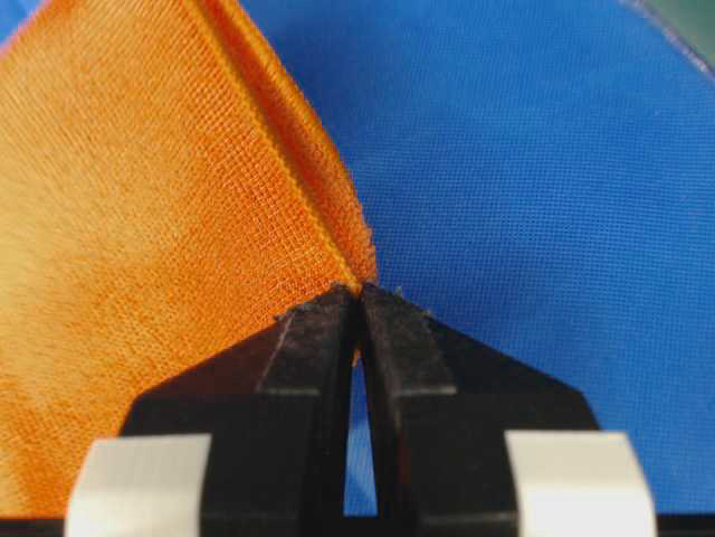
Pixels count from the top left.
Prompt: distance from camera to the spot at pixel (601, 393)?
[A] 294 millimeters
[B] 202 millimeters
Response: [B]

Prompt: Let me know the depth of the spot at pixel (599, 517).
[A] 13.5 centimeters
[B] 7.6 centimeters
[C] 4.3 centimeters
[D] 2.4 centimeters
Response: [B]

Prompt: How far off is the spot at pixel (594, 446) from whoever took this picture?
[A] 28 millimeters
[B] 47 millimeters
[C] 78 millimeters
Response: [C]

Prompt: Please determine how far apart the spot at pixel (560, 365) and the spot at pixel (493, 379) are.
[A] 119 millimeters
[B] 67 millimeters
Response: [A]

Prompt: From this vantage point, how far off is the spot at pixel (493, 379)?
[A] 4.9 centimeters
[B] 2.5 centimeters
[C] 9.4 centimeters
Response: [C]

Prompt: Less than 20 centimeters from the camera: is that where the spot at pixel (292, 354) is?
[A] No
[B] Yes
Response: [B]

